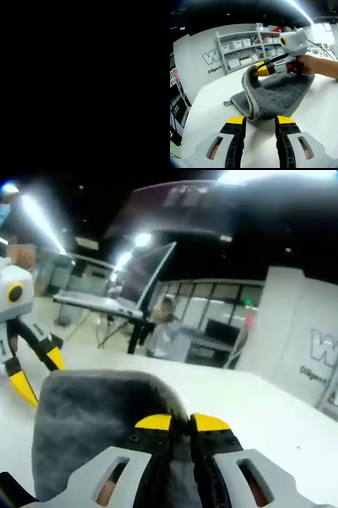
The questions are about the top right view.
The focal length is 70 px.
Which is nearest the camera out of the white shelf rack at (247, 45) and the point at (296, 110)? the point at (296, 110)
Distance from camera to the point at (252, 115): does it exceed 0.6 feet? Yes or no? no
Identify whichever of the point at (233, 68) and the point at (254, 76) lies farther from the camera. the point at (233, 68)
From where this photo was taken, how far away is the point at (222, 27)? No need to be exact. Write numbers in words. seven feet
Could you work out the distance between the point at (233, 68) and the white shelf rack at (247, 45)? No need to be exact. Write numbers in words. three feet
